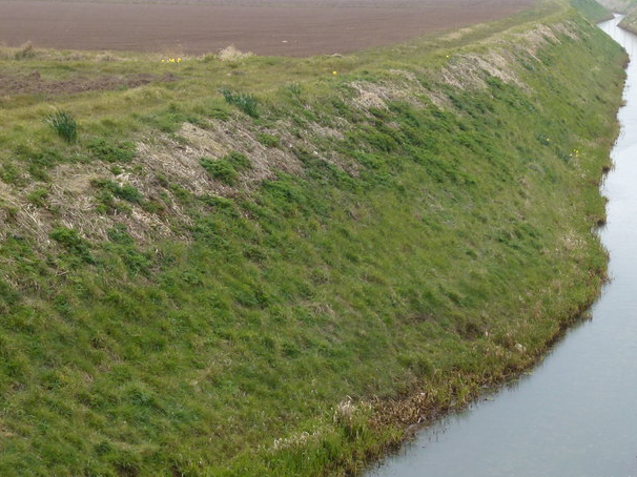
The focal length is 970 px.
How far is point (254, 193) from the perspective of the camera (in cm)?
2207

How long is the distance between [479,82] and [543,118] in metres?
3.08

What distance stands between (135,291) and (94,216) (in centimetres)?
207

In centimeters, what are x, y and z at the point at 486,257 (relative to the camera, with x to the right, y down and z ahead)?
(418, 48, 2395)

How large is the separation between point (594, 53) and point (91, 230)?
56.3 meters

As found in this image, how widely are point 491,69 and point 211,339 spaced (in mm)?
27033

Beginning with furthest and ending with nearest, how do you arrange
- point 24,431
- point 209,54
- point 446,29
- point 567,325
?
point 446,29 → point 209,54 → point 567,325 → point 24,431

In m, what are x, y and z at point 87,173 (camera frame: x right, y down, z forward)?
(-4.58, -1.28, 19.55)

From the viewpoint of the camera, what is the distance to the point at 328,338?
18695 mm

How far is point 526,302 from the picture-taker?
73.9 ft

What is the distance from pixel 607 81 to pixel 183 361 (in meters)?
47.1

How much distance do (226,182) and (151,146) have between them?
1798 millimetres

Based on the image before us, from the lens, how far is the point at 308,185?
77.6 feet

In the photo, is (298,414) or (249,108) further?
(249,108)

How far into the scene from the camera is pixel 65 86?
2960 centimetres

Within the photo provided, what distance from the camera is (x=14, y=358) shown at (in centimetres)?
1476

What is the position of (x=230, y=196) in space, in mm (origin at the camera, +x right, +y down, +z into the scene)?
(-1933, -910, 21539)

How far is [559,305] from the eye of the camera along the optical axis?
22.7m

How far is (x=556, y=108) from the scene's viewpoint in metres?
41.6

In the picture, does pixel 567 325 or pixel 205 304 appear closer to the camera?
pixel 205 304

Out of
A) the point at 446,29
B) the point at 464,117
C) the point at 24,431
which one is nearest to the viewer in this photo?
the point at 24,431

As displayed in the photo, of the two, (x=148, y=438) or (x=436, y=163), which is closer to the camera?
(x=148, y=438)

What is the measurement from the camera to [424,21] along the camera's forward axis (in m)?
79.9
